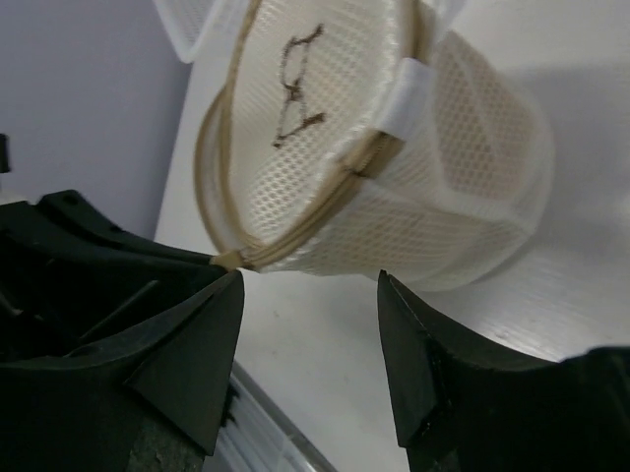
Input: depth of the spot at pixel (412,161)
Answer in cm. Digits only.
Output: 14.2
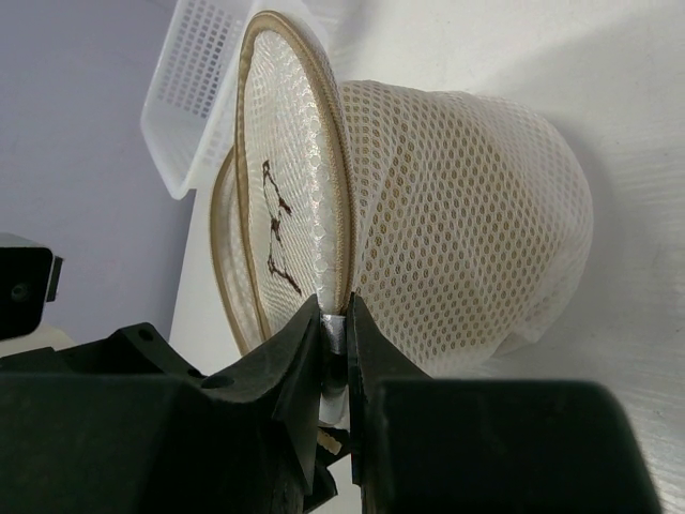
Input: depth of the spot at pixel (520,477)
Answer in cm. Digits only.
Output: 2.9
